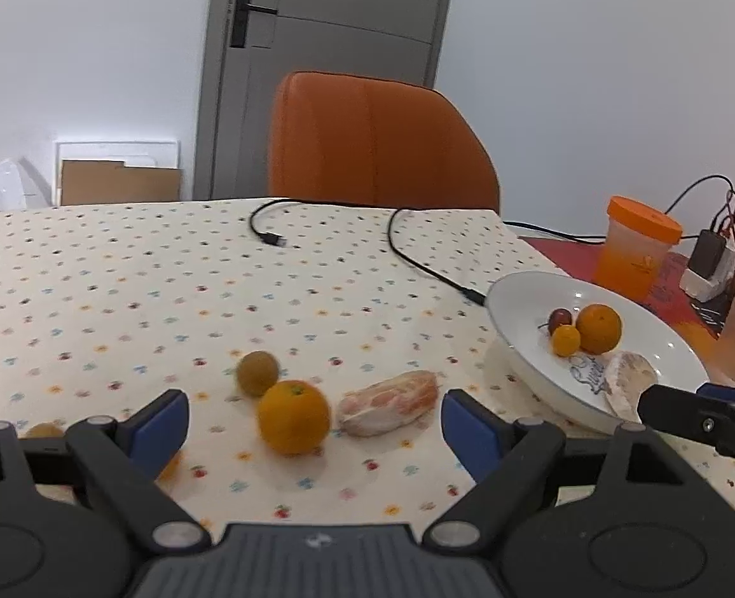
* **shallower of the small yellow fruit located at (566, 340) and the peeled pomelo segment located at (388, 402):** peeled pomelo segment
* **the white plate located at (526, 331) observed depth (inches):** 14.8
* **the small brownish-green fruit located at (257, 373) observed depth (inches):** 10.3
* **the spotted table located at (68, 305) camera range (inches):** 11.8
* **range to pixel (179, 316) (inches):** 12.6
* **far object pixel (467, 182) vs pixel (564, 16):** pixel (564, 16)
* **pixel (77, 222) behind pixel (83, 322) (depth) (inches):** 5.1
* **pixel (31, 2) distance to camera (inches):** 41.8
